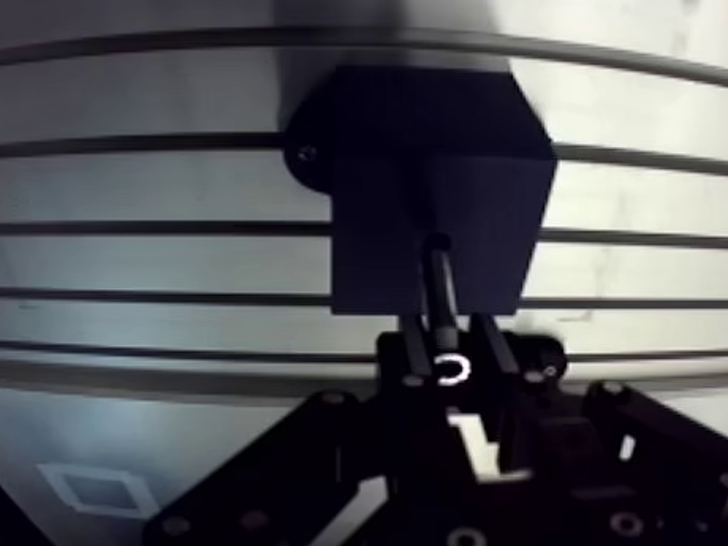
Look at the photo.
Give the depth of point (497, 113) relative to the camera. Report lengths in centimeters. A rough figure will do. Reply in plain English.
The z-distance from the camera to point (497, 113) is 21cm.

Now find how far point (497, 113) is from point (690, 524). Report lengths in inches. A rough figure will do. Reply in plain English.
A string stretched from point (690, 524) to point (497, 113) would measure 6in.

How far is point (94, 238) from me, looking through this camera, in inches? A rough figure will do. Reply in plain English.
Point (94, 238) has a depth from the camera of 12in.

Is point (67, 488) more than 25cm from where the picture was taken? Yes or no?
yes

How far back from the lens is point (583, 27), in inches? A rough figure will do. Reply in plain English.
Relative to the camera, point (583, 27) sits at a depth of 9in.

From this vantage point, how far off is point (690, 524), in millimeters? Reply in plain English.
The camera sees point (690, 524) at a depth of 92mm.

